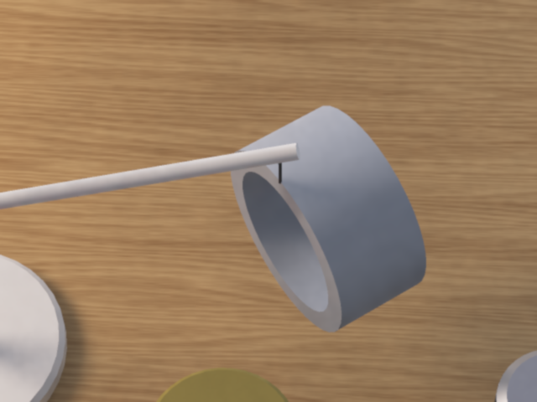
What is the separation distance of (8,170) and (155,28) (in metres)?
0.131

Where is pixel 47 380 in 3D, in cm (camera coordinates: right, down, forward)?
(-11.6, 9.4, 86.4)

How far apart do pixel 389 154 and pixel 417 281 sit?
0.176 m

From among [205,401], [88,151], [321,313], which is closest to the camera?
[205,401]

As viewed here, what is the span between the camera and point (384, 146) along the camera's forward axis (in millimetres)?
957

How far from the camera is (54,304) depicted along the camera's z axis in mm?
889

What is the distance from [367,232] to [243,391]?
0.309ft

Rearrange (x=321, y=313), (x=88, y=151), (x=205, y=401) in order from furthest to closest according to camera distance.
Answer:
(x=88, y=151) > (x=321, y=313) > (x=205, y=401)

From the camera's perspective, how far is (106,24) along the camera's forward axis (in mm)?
1008

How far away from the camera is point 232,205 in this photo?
93.6 cm

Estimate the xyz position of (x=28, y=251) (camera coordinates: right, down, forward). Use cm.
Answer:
(-13.4, 2.8, 92.2)

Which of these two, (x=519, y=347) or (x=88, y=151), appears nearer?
(x=519, y=347)

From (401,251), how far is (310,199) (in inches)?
2.01

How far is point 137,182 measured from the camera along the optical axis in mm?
743

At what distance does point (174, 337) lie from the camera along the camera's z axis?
2.925ft

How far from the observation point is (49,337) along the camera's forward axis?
0.877m

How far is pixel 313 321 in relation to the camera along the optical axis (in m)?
0.812

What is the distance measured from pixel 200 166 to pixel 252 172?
69mm

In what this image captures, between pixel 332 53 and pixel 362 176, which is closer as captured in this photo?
pixel 362 176

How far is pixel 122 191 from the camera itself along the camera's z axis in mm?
942

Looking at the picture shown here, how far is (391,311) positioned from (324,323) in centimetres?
10.8

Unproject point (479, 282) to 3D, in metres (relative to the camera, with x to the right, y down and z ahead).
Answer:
(0.116, 0.045, 0.908)

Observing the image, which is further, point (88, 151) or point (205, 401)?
point (88, 151)
